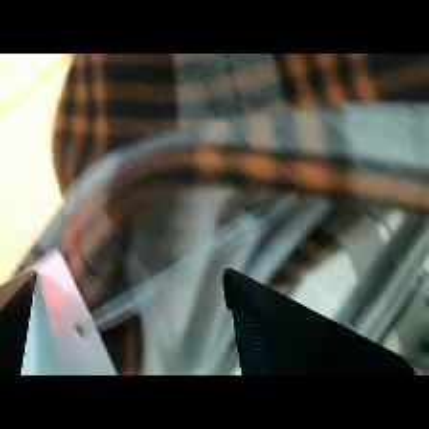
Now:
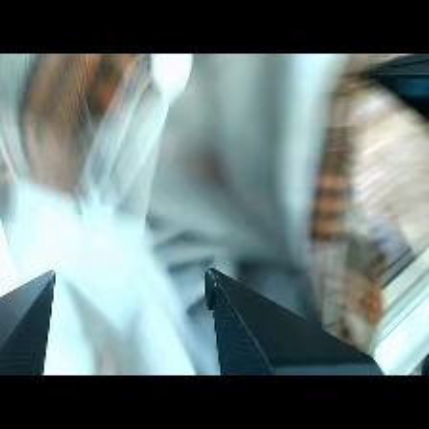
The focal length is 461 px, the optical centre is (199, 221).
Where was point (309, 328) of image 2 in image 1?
on the gripper
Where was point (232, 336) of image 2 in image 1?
on the gripper
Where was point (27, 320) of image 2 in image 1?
on the gripper
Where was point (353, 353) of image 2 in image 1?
on the gripper
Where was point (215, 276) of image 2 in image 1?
on the gripper
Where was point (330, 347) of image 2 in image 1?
on the gripper
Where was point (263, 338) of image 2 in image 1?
on the gripper
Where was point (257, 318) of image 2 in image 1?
on the gripper
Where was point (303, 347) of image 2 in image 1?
on the gripper
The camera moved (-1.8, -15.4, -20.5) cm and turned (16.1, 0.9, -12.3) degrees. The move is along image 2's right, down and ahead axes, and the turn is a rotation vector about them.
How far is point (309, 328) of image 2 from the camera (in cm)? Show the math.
Same point in image 1: it moves with the camera, so can't triangulate
Depth by eye ≈ 11.6 cm
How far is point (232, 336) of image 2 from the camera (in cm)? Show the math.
Same point in image 1: it moves with the camera, so can't triangulate
Depth by eye ≈ 13.5 cm
